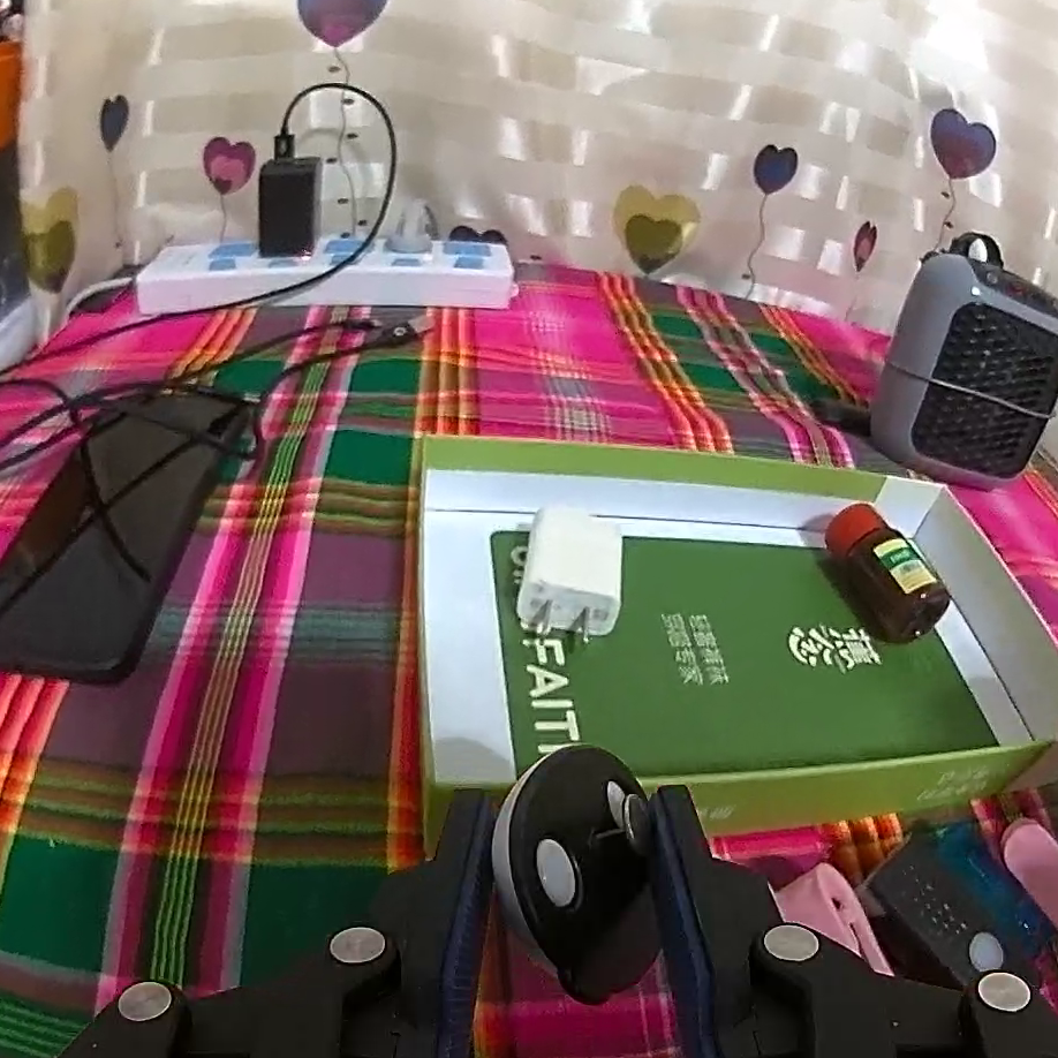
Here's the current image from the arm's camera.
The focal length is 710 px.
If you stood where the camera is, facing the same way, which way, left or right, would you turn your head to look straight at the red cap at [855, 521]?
Right
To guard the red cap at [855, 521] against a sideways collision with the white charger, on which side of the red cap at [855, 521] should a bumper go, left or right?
Left
